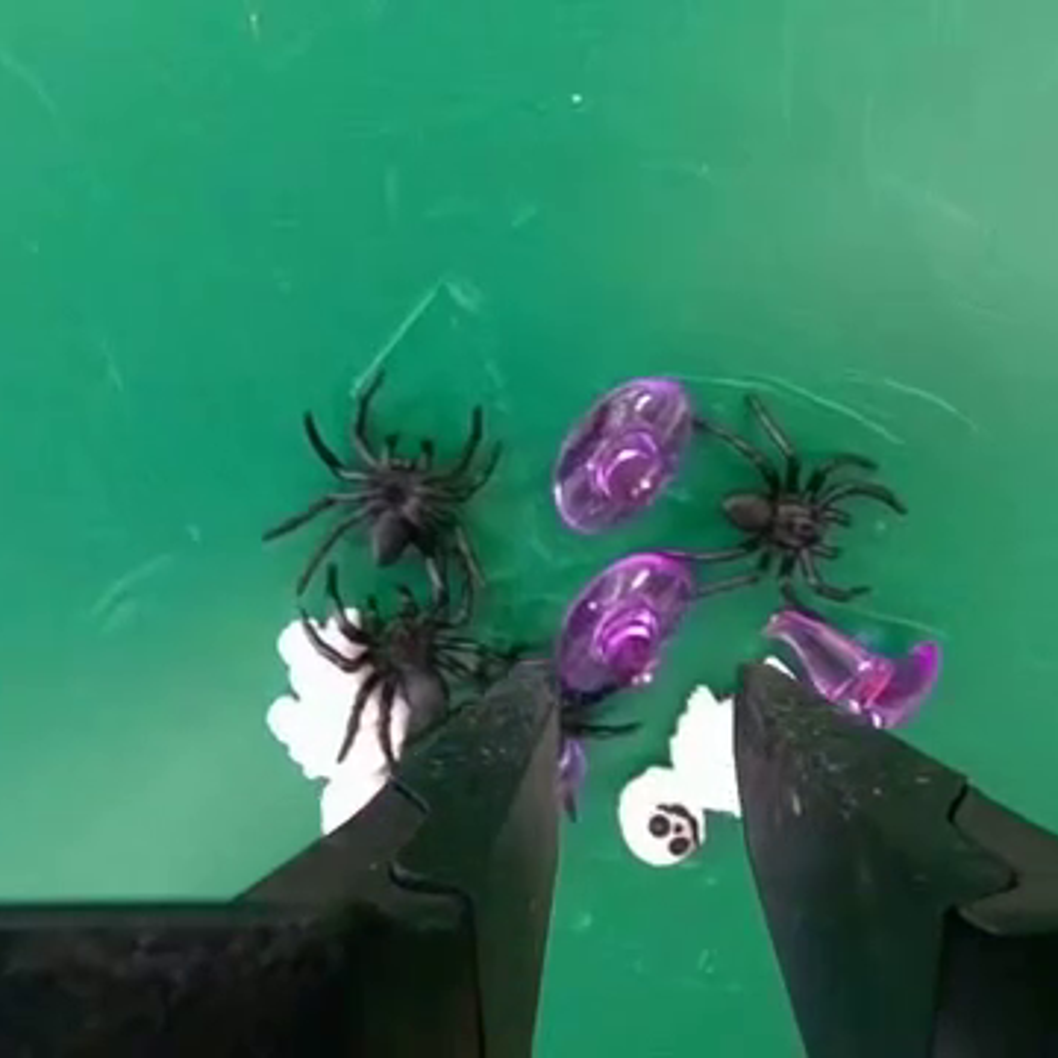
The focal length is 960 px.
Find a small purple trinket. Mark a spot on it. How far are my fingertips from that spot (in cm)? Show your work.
Where the fingertips would meet: at (652, 704), depth ≈ 11.0 cm
Small purple trinket: at (618, 459), depth ≈ 13.4 cm
Forward = object depth - fingertip depth = 13.4 - 11.0 = 2.4 cm
Right of the fingertips ≈ -0.2 cm
Down from the fingertips ≈ -3.0 cm
Straight-line distance = √(forward² + right² + down²) = √(2.4² + (-0.2)² + (-3.0)²) = 3.8 cm
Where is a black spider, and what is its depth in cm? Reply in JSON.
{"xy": [409, 498], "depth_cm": 13.3}
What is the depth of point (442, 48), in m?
0.121
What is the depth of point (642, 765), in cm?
14.8
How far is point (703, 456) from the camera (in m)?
0.136
